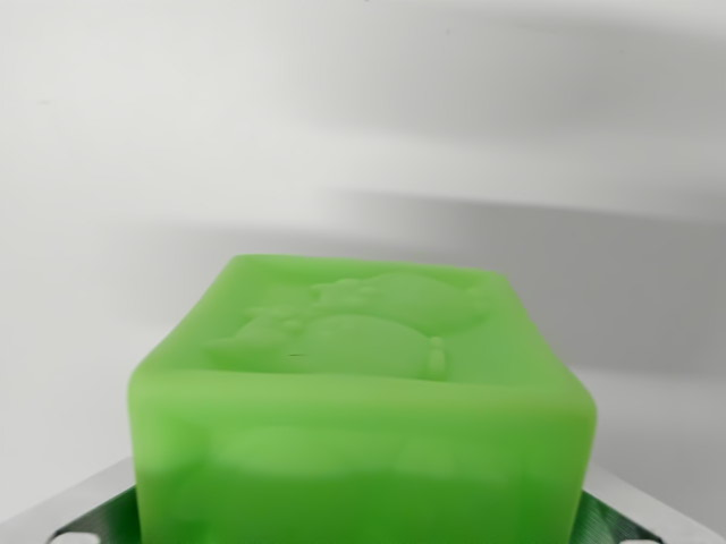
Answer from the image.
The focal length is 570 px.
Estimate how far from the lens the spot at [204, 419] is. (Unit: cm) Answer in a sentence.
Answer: The spot at [204, 419] appears at a camera distance of 7.0cm.
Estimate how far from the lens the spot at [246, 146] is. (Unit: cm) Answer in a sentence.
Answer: The spot at [246, 146] appears at a camera distance of 19.2cm.
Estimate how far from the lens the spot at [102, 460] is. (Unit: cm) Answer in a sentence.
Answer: The spot at [102, 460] appears at a camera distance of 22.7cm.
